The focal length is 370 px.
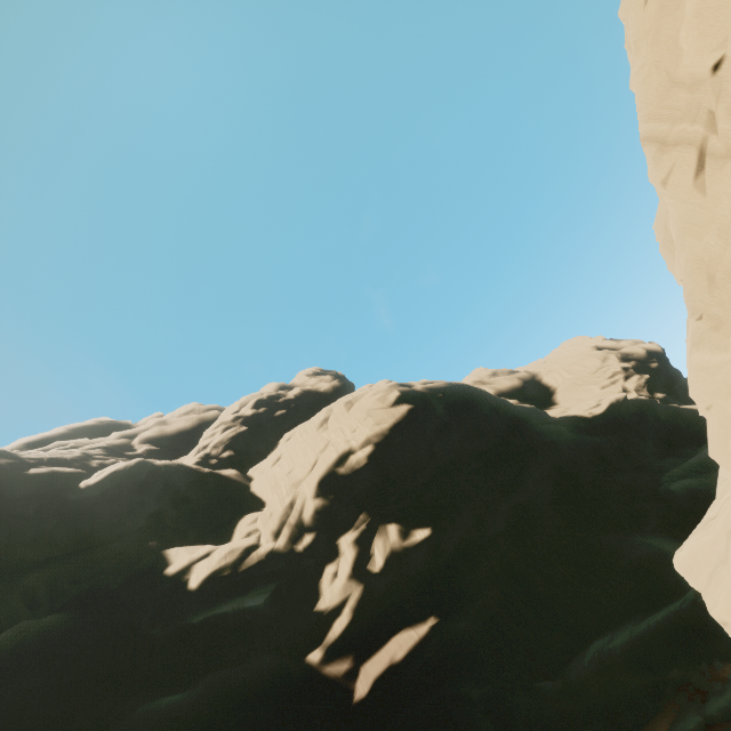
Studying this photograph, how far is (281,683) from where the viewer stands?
78.1 feet

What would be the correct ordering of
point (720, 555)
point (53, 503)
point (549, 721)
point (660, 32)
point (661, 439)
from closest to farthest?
point (660, 32) < point (720, 555) < point (549, 721) < point (53, 503) < point (661, 439)

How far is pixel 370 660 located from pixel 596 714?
15531 mm

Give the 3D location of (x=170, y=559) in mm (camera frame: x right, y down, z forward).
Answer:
(-18399, 18291, 34531)

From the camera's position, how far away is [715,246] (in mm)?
11586

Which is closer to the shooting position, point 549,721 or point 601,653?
point 549,721

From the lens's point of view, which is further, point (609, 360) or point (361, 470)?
point (609, 360)

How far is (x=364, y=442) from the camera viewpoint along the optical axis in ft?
121

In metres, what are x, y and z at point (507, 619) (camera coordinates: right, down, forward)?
(10.83, 19.35, 27.83)

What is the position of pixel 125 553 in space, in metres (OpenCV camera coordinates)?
(-23.78, 18.59, 36.16)

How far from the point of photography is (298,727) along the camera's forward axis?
21500 millimetres

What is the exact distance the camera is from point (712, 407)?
11898 millimetres

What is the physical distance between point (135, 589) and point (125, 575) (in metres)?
2.96

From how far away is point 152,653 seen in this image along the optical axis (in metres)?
28.0

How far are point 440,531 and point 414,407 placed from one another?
13899mm

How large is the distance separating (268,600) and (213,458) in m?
24.3

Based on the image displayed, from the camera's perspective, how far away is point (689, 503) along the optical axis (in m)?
35.2

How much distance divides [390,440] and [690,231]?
2911 cm

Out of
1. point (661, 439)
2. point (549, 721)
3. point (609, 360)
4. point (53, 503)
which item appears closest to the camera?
point (549, 721)

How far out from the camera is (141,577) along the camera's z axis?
32.8m

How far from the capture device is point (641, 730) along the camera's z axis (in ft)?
79.4

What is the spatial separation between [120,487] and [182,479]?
23.1 ft

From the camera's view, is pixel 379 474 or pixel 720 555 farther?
pixel 379 474
